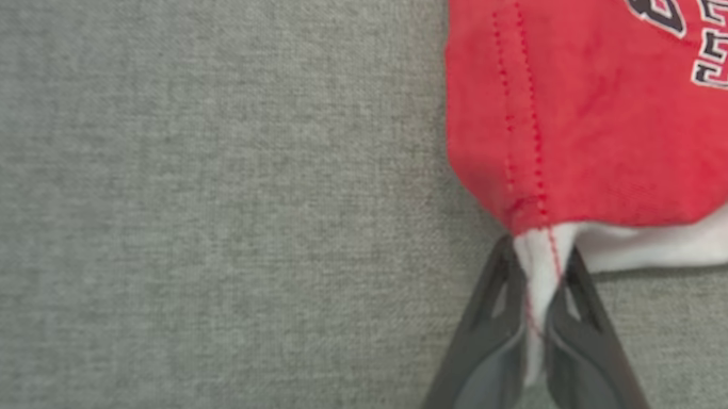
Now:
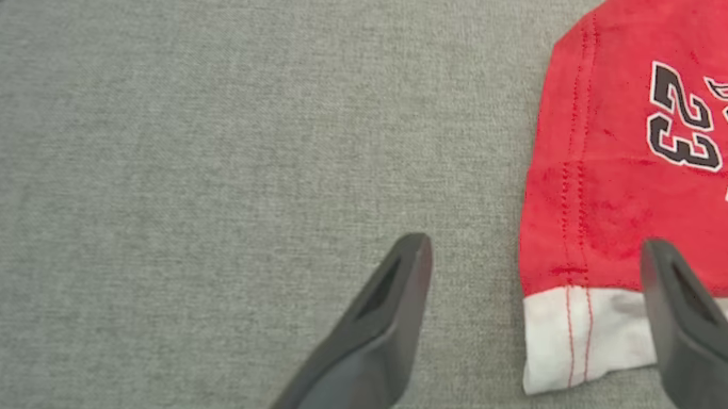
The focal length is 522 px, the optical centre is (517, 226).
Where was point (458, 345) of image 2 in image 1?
[292, 292]
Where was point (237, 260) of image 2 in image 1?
out of view
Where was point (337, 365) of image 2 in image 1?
on the gripper
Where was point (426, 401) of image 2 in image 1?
[242, 375]
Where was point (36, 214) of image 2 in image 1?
out of view
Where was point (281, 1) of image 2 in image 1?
out of view
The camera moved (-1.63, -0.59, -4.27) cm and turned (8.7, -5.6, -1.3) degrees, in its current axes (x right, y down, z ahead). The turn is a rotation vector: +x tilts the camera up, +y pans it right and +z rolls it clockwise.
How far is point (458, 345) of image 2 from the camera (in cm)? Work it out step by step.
Match in image 1: (292, 292)
Lens distortion: small
Corrected for the turn = (292, 292) rotated by (-8.7, 5.6, 1.3) degrees = (342, 366)
Shift in x = 342 - 458 = -116 px
Pixels from centre = 342 - 517 = -175 px
Depth = (focal length · move right - pixels from centre · move ahead) / shift = (522 · (-1.63) - (-175) · (-4.27)) / (-116) = (-850.86 - 747.25) / (-116) = -1598.11 / (-116) = 13.8 cm
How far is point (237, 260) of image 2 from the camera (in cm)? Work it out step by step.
Match in image 1: out of view, so can't triangulate
Estimated depth ≈ 13.8 cm
